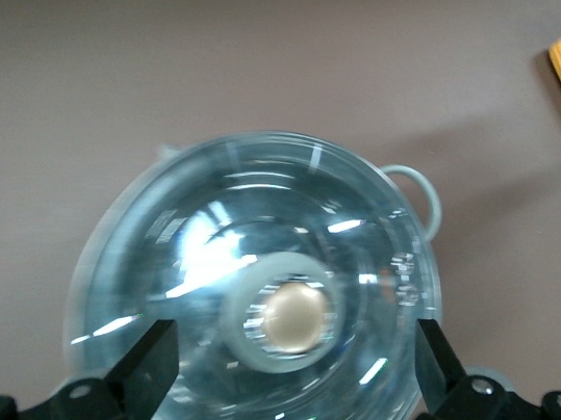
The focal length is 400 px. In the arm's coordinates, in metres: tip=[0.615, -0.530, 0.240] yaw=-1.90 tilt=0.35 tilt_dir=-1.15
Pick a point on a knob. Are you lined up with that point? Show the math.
Knob: pixel (295, 318)
Spot straight below the gripper: (281, 310)
Gap right in the picture ≈ 0.007 m
Gap up in the picture ≈ -0.005 m
Picture right, in the arm's axes = (cos(yaw), sin(yaw)) = (cos(-1.90), sin(-1.90)) = (-0.323, -0.946)
Picture up, in the arm's axes = (-sin(yaw), cos(yaw)) = (0.946, -0.323)
Move = gap right × picture right + gap up × picture up = 0.007 × (-0.323, -0.946) + (-0.005) × (0.946, -0.323) = (-0.007, -0.005) m
New position = tip + move = (0.615, -0.530) + (-0.007, -0.005) = (0.608, -0.535) m
Length of the move = √((-0.007)² + (-0.005)²) = 0.009 m
Lined up (within 0.02 m)? 0.009 < 0.02, so yes
